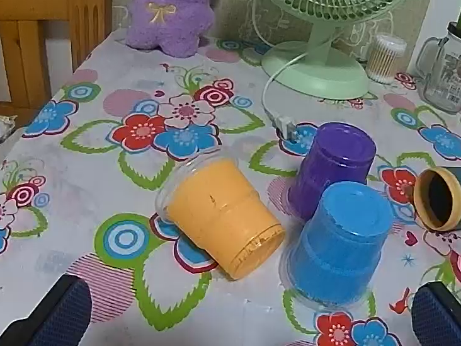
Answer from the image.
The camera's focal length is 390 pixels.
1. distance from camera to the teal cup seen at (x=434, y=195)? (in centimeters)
Approx. 38.0 cm.
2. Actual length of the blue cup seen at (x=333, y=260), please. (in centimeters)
Approx. 9.2 cm.
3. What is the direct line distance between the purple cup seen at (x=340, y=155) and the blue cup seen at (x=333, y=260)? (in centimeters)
Approx. 8.8 cm.
